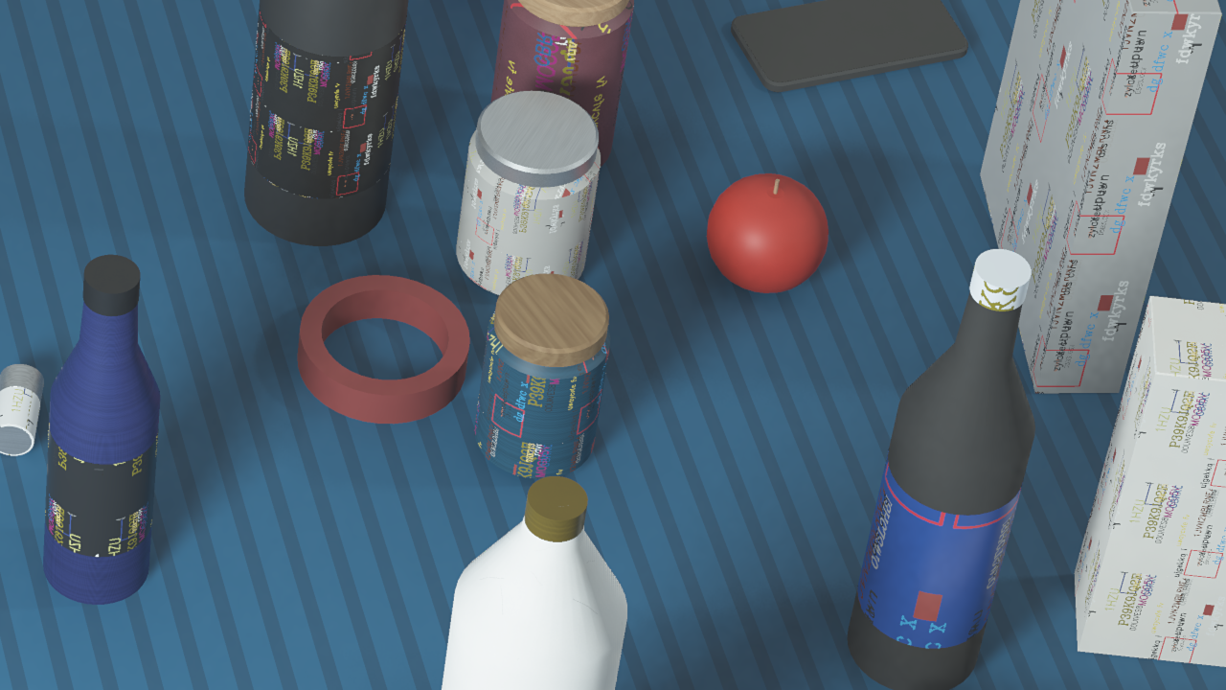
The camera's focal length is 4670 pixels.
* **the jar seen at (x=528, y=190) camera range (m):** 2.78
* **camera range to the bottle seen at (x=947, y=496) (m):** 2.54
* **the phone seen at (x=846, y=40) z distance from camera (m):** 3.04
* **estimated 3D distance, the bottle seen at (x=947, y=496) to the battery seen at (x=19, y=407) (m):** 0.55
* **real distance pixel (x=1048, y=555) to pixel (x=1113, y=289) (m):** 0.17
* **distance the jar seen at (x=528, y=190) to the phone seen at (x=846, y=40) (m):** 0.35
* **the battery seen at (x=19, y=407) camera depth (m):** 2.70
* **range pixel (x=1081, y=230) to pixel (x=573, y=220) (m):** 0.31
